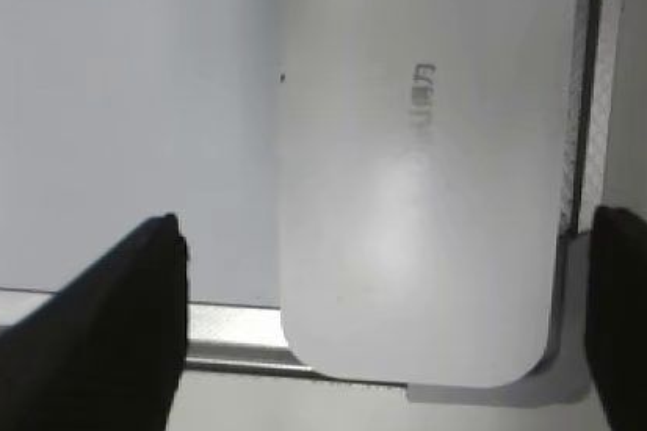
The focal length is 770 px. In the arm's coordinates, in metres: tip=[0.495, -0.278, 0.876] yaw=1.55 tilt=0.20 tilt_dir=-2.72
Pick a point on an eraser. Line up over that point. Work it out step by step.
Eraser: at (426, 71)
Going straight down, the gripper lands at: (399, 157)
Gap right in the image ≈ 0.006 m
Gap up in the image ≈ 0.020 m
Image right, in the arm's axes = (cos(yaw), sin(yaw)) = (cos(1.55), sin(1.55)) = (0.021, 1.000)
Image up, in the arm's axes = (-sin(yaw), cos(yaw)) = (-1.000, 0.021)
Move = gap right × image right + gap up × image up = 0.006 × (0.021, 1.000) + 0.020 × (-1.000, 0.021) = (-0.020, 0.006) m
Goal = tip + move = (0.495, -0.278) + (-0.020, 0.006) = (0.475, -0.272) m
Distance to move = √((-0.020)² + 0.006²) = 0.021 m
Already lined up (within 0.02 m)? 0.021 ≥ 0.02, so no
